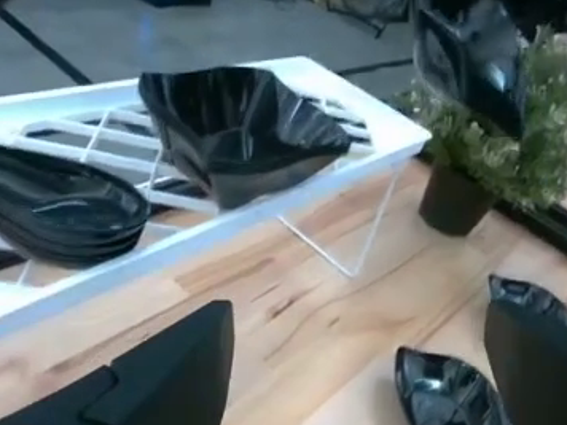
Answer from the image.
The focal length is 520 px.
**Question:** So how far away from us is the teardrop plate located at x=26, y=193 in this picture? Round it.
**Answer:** The camera is 21 centimetres from the teardrop plate located at x=26, y=193.

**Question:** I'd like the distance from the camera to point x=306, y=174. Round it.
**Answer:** Maybe 28 centimetres.

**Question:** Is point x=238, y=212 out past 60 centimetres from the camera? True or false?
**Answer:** False

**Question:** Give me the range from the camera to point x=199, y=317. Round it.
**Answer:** Approximately 10 centimetres.

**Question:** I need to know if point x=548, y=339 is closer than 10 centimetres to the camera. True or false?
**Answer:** True

